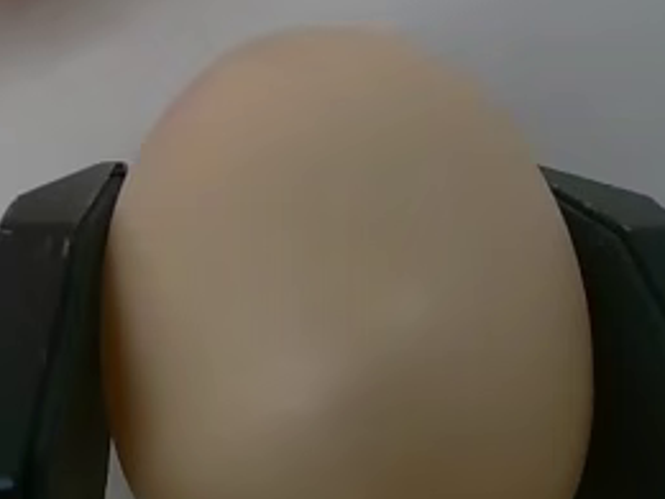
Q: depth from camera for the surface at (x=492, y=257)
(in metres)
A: Estimated at 0.076 meters.
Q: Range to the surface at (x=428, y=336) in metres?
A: Estimated at 0.072 meters.
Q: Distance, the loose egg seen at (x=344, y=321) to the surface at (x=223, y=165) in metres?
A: About 0.016 meters, straight-line.
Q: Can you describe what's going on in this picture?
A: A smooth, tan, egg-shaped object fills most of the view, with a dark gripper jaw on either side of it. The background is a plain, blurry pale grey, with a slightly brownish patch in the top left corner.
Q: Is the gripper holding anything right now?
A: Yes, it has what looks like a brown egg between its two dark jaws.
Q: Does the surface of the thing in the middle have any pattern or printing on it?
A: No, it looks smooth and plain, with only soft shading and a couple of faint lighter patches.
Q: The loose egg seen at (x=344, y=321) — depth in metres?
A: Around 0.071 meters.
